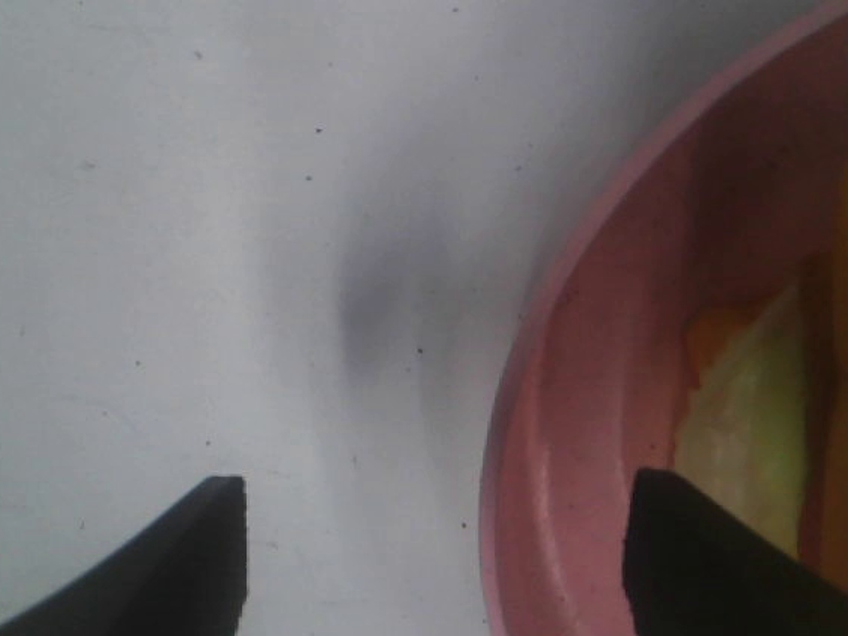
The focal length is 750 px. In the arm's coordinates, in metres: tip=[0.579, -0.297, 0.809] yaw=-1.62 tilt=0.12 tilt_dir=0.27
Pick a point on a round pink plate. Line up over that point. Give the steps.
Round pink plate: at (720, 203)
Where the gripper would land: (439, 416)
Offset right in the picture ≈ 0.056 m
Offset up in the picture ≈ 0.048 m
Picture right, in the arm's axes = (cos(yaw), sin(yaw)) = (cos(-1.62), sin(-1.62)) = (-0.049, -0.999)
Picture up, in the arm's axes = (-sin(yaw), cos(yaw)) = (0.999, -0.049)
Move = offset right × picture right + offset up × picture up = 0.056 × (-0.049, -0.999) + 0.048 × (0.999, -0.049) = (0.045, -0.058) m
Target = tip + move = (0.579, -0.297) + (0.045, -0.058) = (0.624, -0.355) m
Distance to move = √(0.045² + (-0.058)²) = 0.073 m
Lined up to begin with (within 0.02 m)? 0.073 ≥ 0.02, so no
